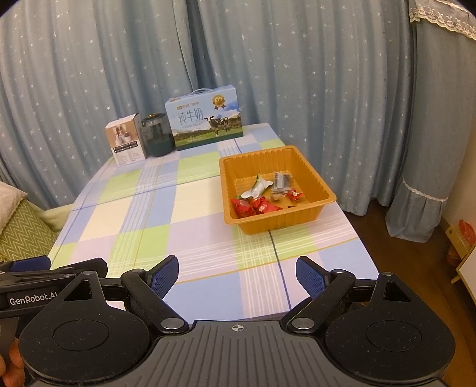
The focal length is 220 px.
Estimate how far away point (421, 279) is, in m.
0.97
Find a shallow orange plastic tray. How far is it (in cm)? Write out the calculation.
Location: (315, 175)
Edge pixels: (222, 199), (322, 178)
Size in pixels = √((322 − 222)² + (199 − 178)²) = 102 px
Actual size ≈ 21.9 cm
Depth = focal length × actual size / size in pixels = 220 × 21.9 / 102 = 47.2 cm
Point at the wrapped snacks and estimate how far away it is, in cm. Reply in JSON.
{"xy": [261, 195], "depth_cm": 54.9}
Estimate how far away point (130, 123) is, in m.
0.77
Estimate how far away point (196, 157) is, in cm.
78.1
